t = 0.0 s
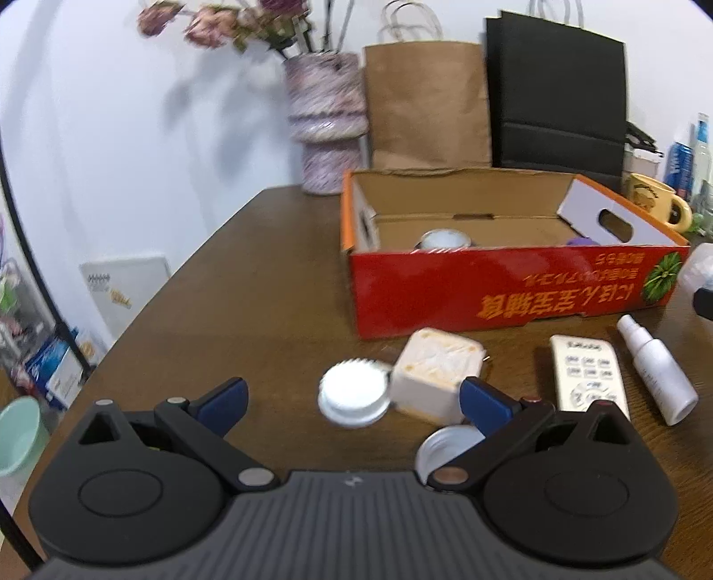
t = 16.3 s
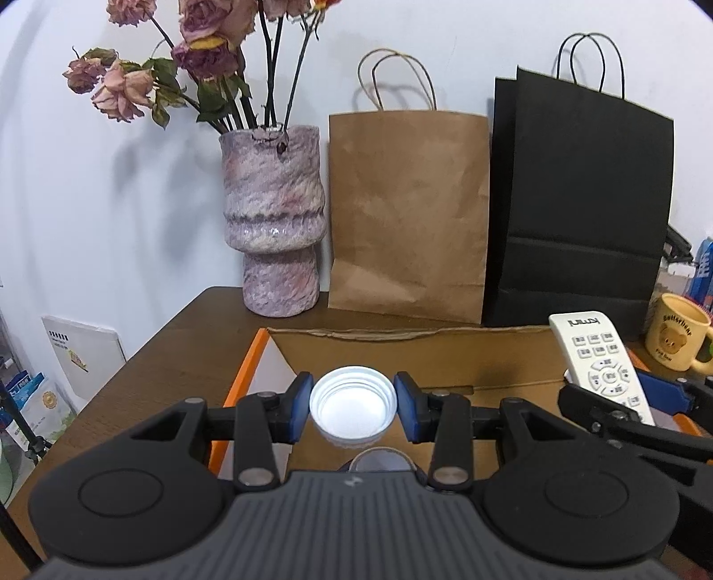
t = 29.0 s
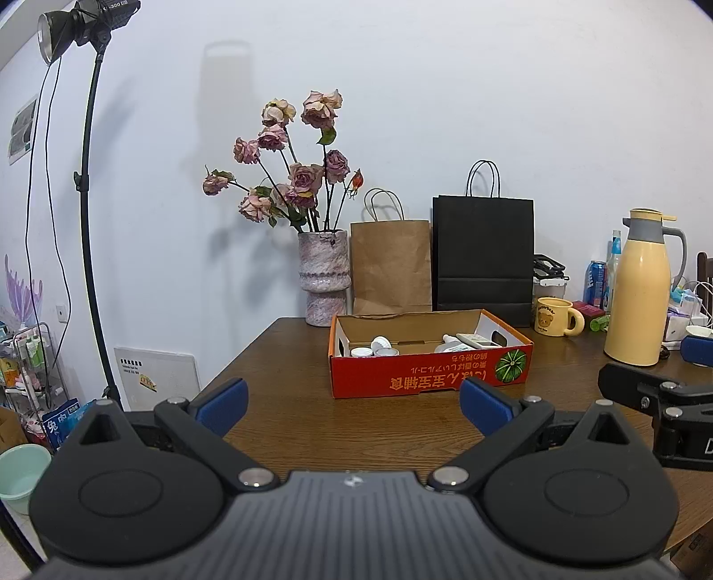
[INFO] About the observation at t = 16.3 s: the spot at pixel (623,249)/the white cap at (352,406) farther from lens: spot at pixel (623,249)
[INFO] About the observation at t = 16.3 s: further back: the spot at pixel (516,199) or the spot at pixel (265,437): spot at pixel (516,199)
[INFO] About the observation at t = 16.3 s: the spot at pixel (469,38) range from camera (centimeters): 33.7
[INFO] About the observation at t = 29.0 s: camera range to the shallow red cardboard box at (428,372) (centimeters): 48.9
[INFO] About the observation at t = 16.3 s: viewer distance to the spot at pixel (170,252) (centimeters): 55.2
